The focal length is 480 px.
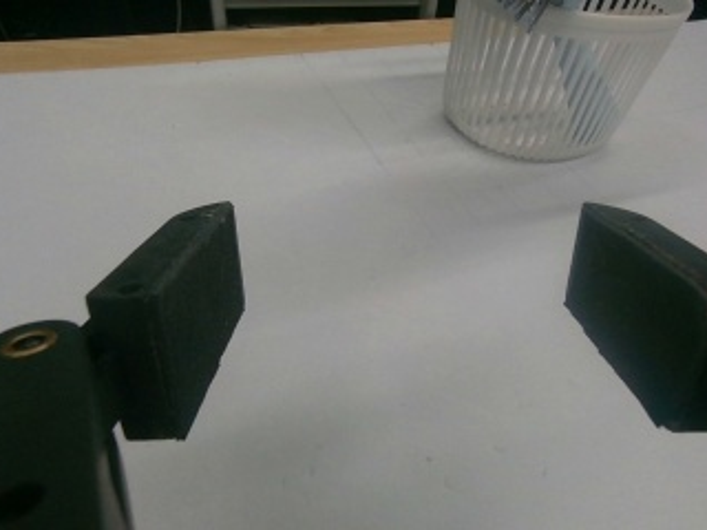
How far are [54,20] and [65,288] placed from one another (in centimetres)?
168.4

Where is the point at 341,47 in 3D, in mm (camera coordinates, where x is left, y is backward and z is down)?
(10, -441, -200)

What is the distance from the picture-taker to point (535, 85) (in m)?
0.27

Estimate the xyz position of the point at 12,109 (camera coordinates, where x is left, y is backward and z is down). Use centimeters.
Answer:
(20.2, -29.6, -9.3)

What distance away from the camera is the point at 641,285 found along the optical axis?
8.2cm

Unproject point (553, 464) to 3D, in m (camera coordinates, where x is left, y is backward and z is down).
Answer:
(-0.074, -0.172, 0.074)

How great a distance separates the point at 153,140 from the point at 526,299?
0.23m

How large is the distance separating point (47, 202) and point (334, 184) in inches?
5.69

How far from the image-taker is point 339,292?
22.0 centimetres

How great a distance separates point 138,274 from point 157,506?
0.11m

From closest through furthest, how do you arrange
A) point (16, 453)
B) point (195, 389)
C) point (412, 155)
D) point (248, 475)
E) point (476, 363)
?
point (16, 453) < point (195, 389) < point (248, 475) < point (476, 363) < point (412, 155)

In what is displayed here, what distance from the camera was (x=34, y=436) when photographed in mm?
57

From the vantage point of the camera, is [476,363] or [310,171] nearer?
[476,363]

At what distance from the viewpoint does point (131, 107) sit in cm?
30.9

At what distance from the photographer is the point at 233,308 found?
10.8 cm

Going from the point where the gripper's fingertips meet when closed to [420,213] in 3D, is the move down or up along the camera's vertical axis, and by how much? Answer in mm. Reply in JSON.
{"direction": "up", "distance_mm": 24}

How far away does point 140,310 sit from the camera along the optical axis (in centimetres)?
7.4

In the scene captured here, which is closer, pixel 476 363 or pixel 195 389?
pixel 195 389

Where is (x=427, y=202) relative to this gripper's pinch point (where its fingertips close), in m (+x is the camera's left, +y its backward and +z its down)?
(-0.031, -0.163, -0.031)

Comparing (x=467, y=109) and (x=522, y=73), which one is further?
(x=467, y=109)

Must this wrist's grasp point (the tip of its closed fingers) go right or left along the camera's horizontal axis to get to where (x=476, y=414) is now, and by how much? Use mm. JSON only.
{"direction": "right", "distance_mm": 37}

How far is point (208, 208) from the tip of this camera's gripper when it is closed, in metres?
0.04

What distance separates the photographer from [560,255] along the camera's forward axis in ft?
0.82

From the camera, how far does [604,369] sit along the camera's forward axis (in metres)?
0.20

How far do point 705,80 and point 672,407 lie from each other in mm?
491

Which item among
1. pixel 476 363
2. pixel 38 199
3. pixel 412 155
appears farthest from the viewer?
pixel 412 155

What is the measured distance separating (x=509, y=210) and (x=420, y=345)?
0.11 meters
